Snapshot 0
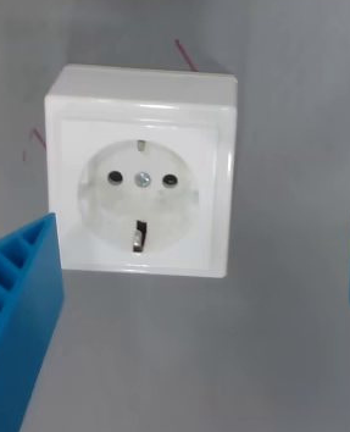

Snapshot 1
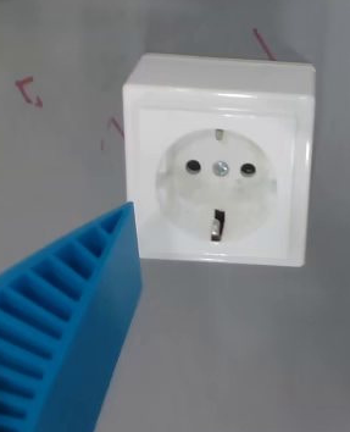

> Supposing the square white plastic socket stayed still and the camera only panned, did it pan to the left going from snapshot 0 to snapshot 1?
yes
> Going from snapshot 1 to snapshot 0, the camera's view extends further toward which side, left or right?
right
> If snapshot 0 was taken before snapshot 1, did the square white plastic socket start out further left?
yes
